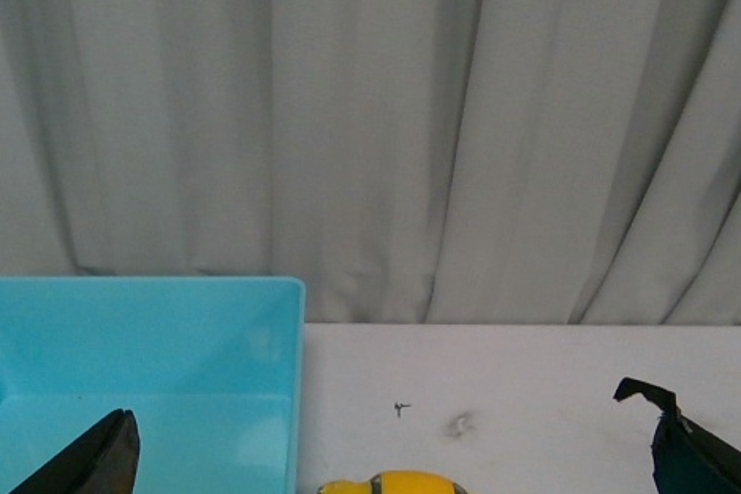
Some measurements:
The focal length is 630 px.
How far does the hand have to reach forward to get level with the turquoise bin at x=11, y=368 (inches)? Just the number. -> 11.8
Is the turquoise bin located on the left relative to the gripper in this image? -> Yes.
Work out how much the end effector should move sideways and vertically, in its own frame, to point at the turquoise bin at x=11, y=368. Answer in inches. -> left 9.6 and down 8.8
